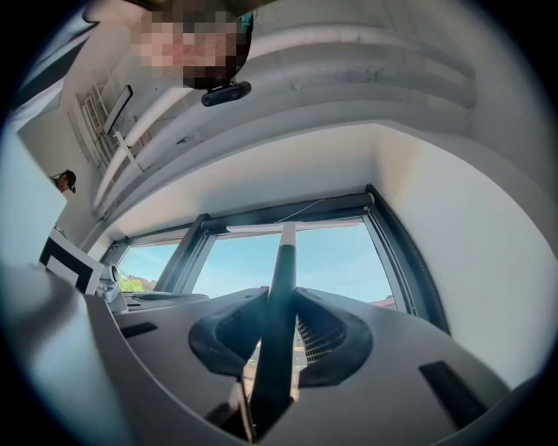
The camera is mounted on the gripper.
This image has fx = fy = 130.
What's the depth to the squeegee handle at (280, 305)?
9.6cm.
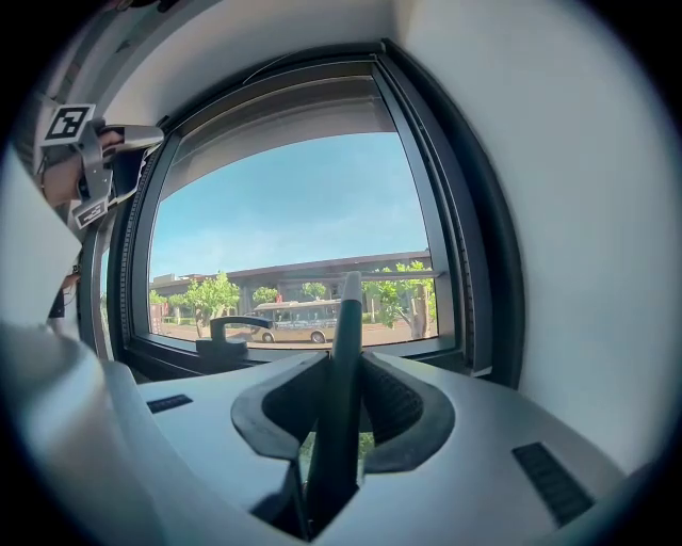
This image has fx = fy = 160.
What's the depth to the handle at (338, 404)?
8.3cm.
